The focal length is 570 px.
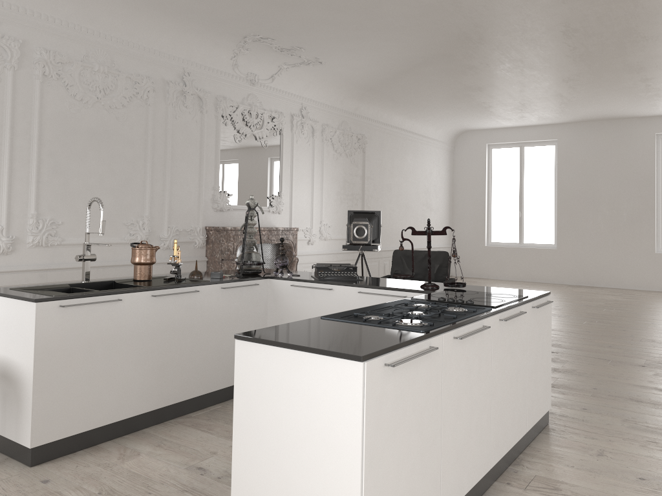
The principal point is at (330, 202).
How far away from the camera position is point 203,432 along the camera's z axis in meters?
3.57

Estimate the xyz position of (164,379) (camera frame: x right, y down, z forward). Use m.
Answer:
(-1.09, 1.16, 3.73)

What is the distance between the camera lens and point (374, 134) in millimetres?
11780

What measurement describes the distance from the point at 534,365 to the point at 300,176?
21.6 ft

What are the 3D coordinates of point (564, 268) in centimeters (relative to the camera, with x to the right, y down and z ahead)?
(550, 158, 1349)

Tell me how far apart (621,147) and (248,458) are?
42.5 feet

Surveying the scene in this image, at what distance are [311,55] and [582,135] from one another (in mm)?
7900

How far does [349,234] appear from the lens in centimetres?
862

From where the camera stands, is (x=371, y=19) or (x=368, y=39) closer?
(x=371, y=19)

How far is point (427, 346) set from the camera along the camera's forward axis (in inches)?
89.3

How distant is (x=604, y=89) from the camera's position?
1022 centimetres

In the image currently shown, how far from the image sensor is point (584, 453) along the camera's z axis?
11.0 feet

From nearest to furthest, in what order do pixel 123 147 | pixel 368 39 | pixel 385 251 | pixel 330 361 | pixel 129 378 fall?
pixel 330 361, pixel 129 378, pixel 123 147, pixel 368 39, pixel 385 251

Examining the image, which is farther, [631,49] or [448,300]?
[631,49]

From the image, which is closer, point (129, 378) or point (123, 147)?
point (129, 378)

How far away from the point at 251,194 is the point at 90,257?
4873 mm

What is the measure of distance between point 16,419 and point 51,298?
0.68m

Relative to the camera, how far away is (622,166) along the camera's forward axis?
42.3 feet

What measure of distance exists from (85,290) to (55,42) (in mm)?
3753

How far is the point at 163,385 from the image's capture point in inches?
147

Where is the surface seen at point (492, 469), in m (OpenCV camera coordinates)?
(0.83, 1.37, 2.93)

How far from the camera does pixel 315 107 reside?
395 inches

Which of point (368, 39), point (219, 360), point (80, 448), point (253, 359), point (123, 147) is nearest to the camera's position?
point (253, 359)
